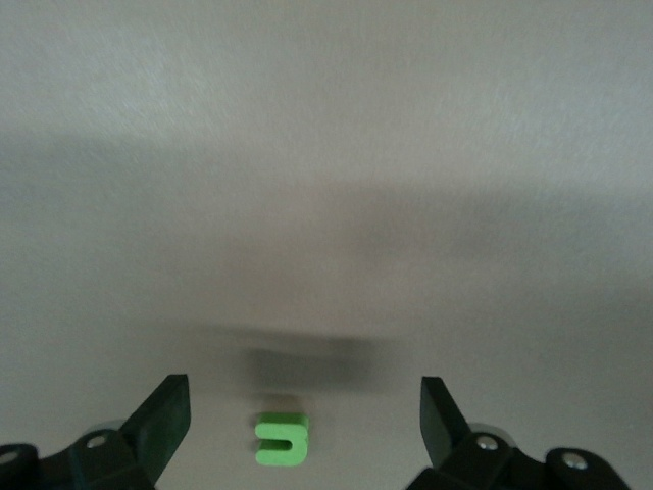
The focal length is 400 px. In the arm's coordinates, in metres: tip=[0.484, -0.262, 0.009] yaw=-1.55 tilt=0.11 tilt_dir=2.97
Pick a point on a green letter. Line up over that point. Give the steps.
Green letter: at (281, 437)
Spot straight below the gripper: (308, 378)
Offset right in the image ≈ -0.013 m
Offset up in the image ≈ -0.026 m
Image right, in the arm's axes = (cos(yaw), sin(yaw)) = (cos(-1.55), sin(-1.55)) = (0.021, -1.000)
Image up, in the arm's axes = (-sin(yaw), cos(yaw)) = (1.000, 0.021)
Move = offset right * image right + offset up * image up = -0.013 * (0.021, -1.000) + (-0.026) * (1.000, 0.021) = (-0.026, 0.012) m
Goal = tip + move = (0.484, -0.262) + (-0.026, 0.012) = (0.458, -0.250) m
Length of the move = sqrt((-0.026)^2 + 0.012^2) = 0.029 m
Lined up before the move (within 0.02 m)? 0.029 >= 0.02, so no
